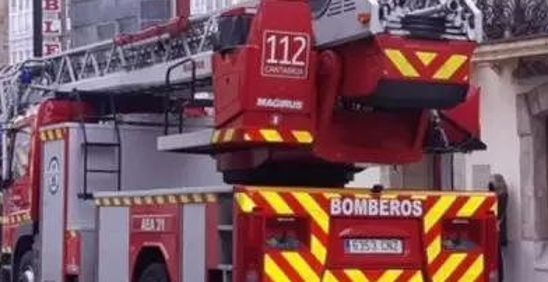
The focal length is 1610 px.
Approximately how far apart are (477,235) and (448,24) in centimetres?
192

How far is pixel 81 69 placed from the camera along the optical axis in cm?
1796

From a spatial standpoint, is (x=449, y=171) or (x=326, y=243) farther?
(x=449, y=171)

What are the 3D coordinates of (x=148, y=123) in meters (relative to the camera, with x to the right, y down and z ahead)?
(-1.33, -0.19, 17.05)

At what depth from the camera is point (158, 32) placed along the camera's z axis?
1566 cm

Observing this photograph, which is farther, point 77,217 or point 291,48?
point 77,217

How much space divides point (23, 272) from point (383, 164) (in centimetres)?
588

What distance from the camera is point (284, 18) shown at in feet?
43.5

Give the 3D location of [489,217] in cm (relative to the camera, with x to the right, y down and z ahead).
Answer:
(187, 66, 1398)

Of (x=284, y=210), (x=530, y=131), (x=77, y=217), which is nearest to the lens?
(x=284, y=210)

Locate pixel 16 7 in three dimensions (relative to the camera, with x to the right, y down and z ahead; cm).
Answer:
(-817, -423, 5080)

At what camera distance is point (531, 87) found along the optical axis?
2191cm

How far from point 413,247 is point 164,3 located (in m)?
24.4

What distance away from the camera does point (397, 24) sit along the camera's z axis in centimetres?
1301

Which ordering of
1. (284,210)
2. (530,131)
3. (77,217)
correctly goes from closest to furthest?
(284,210), (77,217), (530,131)

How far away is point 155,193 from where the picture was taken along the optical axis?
1444 centimetres

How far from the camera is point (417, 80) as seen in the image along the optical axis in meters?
13.2

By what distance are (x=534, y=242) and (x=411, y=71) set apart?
9.41 metres

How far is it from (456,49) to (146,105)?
4758 millimetres

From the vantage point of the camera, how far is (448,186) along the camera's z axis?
75.4 ft

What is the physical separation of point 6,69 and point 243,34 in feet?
26.2

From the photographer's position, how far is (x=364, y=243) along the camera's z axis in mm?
13427

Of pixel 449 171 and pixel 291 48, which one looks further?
pixel 449 171
